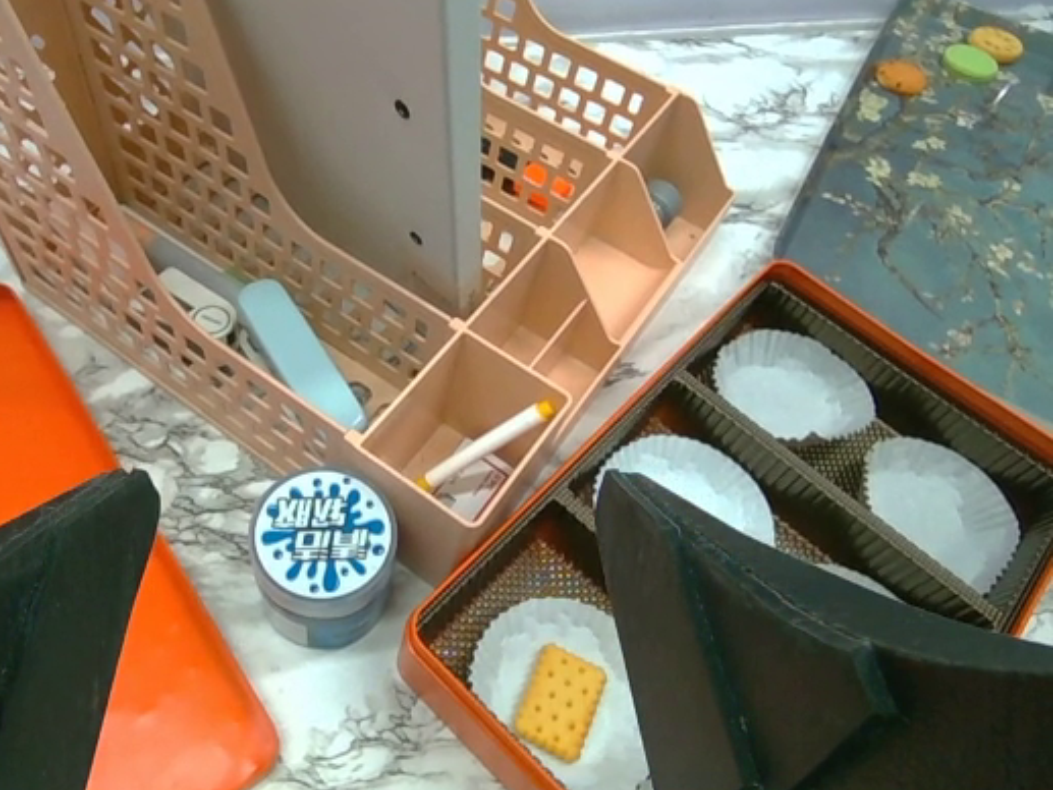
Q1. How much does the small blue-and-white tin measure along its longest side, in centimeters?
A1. 8.5

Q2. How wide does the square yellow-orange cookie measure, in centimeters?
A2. 3.3

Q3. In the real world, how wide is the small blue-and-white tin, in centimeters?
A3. 6.0

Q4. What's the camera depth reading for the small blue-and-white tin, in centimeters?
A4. 34.0

